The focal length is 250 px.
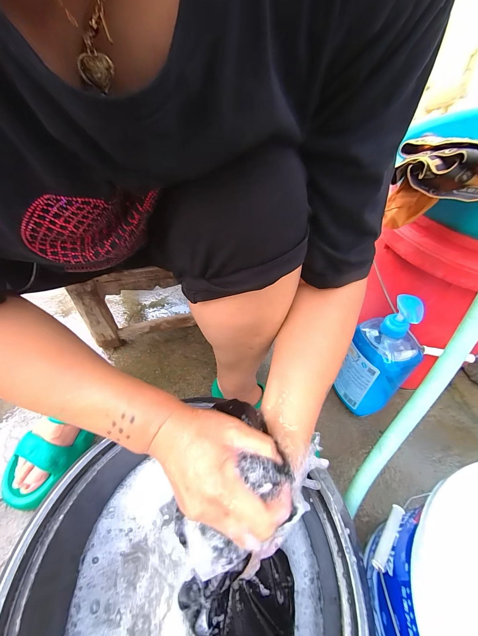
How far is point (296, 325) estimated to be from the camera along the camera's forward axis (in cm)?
28.4

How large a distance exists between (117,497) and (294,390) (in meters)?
0.354

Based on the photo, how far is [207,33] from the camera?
11.2 centimetres

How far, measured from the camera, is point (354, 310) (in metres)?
0.277

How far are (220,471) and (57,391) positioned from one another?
0.519 ft

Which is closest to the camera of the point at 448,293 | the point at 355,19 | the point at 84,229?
the point at 355,19

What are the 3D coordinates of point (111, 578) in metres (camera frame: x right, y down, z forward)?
(-0.178, 0.365, 0.344)

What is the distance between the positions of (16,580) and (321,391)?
0.382 m

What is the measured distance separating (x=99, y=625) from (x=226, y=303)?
0.445 m

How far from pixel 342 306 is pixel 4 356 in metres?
0.318

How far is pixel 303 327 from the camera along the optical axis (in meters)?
0.280

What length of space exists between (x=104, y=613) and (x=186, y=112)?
1.795 feet

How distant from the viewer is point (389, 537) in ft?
1.023

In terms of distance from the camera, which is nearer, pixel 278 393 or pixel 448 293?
pixel 278 393

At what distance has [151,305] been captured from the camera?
2.648ft

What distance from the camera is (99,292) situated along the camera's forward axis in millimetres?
569

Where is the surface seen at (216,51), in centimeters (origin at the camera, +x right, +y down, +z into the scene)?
(-1.0, -12.5, 11.6)

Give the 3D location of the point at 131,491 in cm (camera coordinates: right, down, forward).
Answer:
(-17.6, 28.4, 40.3)

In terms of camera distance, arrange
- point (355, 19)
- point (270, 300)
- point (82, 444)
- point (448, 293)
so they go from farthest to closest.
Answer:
point (82, 444)
point (448, 293)
point (270, 300)
point (355, 19)

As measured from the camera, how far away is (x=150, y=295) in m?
0.830

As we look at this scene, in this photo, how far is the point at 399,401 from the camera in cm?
56.1

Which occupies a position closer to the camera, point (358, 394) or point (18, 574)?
point (18, 574)

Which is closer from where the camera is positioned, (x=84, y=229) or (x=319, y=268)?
(x=84, y=229)
